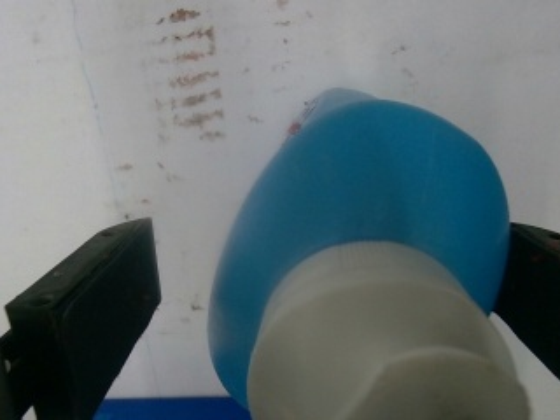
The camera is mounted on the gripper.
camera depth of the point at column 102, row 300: 71 mm
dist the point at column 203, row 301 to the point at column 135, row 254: 180 mm
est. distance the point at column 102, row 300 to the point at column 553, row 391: 315 mm
